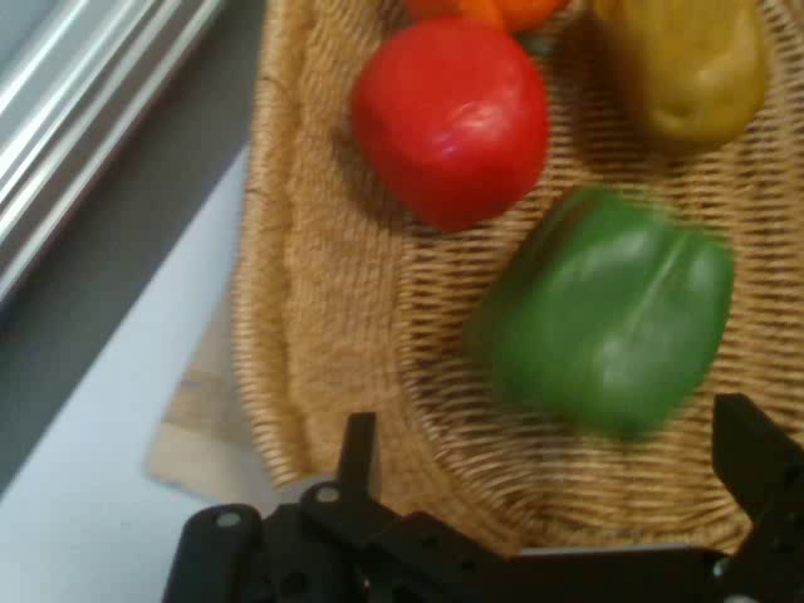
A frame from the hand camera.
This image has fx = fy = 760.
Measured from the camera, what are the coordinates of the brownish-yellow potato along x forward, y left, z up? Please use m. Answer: (0.278, -0.103, 0.084)
